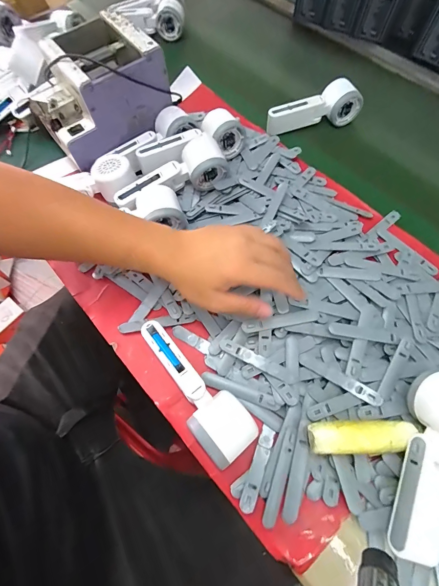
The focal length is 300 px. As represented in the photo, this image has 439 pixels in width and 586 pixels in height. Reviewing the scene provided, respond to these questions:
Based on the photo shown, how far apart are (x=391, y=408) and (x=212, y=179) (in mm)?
373

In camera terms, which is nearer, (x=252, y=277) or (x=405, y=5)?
(x=252, y=277)

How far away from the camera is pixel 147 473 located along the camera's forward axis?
455mm

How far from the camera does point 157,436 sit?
74.2 centimetres

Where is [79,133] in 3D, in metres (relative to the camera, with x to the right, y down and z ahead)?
(-0.201, -0.228, 0.425)

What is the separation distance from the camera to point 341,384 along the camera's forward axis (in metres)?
0.332

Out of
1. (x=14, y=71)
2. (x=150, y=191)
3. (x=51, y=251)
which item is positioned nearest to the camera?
(x=51, y=251)

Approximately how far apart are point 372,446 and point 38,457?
1.165 ft

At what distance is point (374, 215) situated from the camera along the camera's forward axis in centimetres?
44.2

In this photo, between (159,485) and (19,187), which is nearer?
(19,187)

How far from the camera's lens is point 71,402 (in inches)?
17.23

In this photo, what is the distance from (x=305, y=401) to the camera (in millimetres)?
336

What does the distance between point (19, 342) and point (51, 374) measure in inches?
3.57

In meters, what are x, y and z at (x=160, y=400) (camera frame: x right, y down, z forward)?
(-0.069, 0.125, 0.345)

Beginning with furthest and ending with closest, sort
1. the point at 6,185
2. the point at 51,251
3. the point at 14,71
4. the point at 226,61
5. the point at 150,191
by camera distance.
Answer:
1. the point at 226,61
2. the point at 14,71
3. the point at 150,191
4. the point at 51,251
5. the point at 6,185

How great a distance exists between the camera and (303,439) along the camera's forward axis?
31.7 cm

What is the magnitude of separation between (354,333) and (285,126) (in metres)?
0.396

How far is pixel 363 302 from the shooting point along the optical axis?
1.222ft

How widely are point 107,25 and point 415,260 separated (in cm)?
54.2

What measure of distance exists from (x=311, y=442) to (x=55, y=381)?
14.61 inches

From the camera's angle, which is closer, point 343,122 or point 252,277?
point 252,277

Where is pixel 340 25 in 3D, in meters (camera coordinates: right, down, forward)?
(0.266, -0.591, 0.656)

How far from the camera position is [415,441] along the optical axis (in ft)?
0.933
